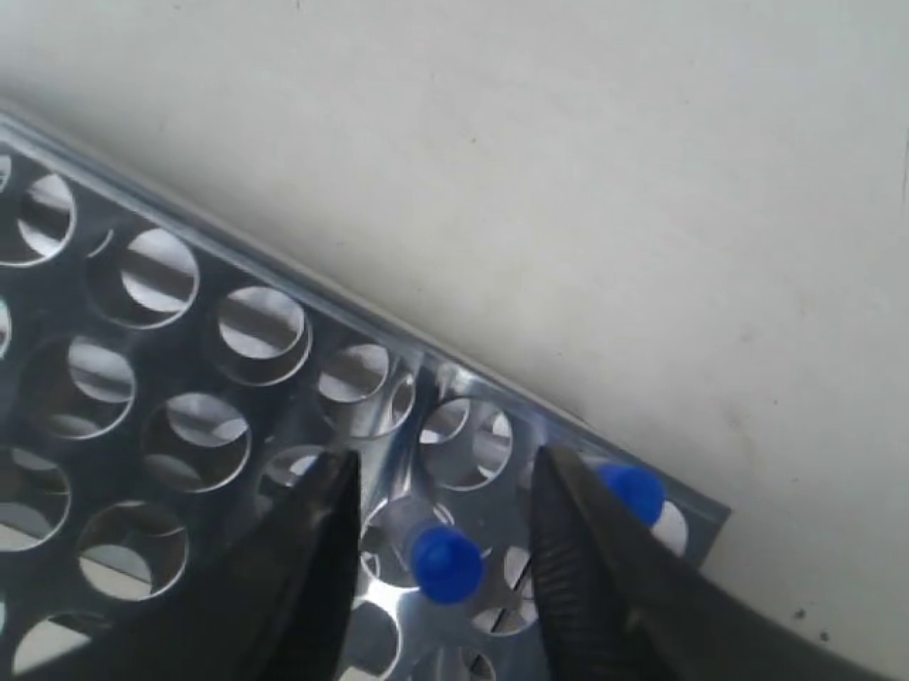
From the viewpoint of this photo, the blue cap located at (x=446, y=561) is 124mm away.
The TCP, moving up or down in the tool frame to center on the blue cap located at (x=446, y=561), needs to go 13mm down.
